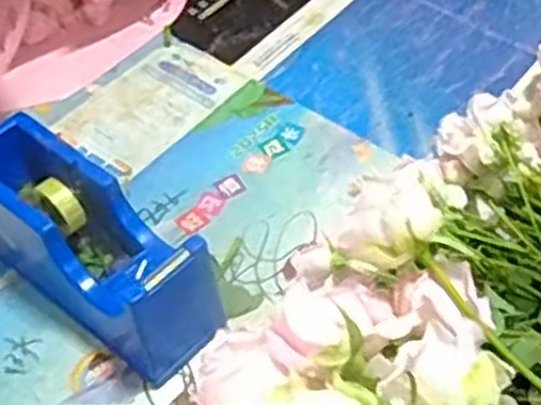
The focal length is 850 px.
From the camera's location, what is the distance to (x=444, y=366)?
0.23 meters

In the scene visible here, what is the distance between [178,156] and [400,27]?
0.27 m

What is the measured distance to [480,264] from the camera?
0.59 metres

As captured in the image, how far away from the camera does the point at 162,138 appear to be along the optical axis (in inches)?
31.29

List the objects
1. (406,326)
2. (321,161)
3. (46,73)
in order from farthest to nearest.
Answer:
1. (46,73)
2. (321,161)
3. (406,326)

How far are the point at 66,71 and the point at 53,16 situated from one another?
5.9 cm

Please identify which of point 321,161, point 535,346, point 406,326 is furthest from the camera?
point 321,161

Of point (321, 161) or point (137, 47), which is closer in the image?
point (321, 161)

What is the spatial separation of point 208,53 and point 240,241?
237mm

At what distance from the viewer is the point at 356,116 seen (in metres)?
0.80

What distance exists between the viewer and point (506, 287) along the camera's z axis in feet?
1.93

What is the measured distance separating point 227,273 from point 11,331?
16.9cm

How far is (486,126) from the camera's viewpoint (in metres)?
0.61

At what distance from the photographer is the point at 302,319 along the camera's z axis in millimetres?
249

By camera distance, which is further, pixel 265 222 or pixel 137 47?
pixel 137 47

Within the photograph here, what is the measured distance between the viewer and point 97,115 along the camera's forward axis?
81.7 centimetres

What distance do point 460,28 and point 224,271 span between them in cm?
37.5

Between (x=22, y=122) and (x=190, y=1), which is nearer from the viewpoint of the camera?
(x=22, y=122)

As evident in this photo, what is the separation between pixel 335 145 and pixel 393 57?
5.25 inches

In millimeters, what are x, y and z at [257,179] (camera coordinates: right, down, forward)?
(-11, -20, 754)

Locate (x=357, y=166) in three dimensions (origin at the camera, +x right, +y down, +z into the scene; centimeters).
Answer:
(7.7, -3.2, 74.7)

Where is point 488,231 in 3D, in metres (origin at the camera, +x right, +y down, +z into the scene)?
(0.158, 0.021, 0.605)

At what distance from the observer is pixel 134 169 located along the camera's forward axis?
2.540ft
